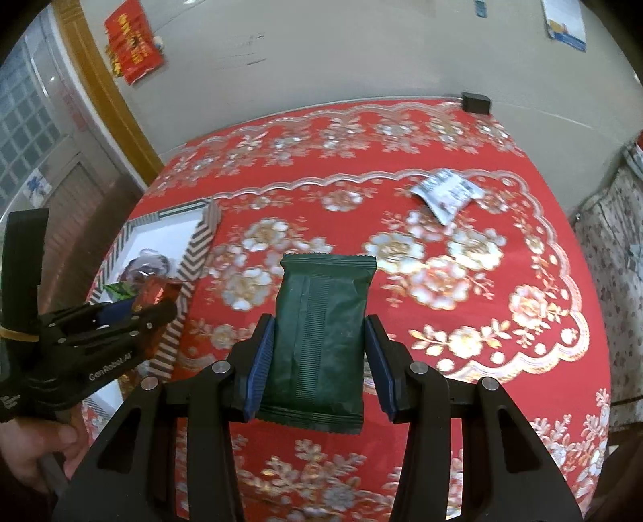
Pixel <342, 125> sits 43.4cm from the camera.
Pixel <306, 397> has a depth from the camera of 9.9cm.
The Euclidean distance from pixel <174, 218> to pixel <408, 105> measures 52.1cm.
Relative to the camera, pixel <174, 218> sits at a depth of 35.5cm.
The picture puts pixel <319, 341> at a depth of 11.3cm.
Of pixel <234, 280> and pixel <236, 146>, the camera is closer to pixel <234, 280>.
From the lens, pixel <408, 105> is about 44.1cm away.
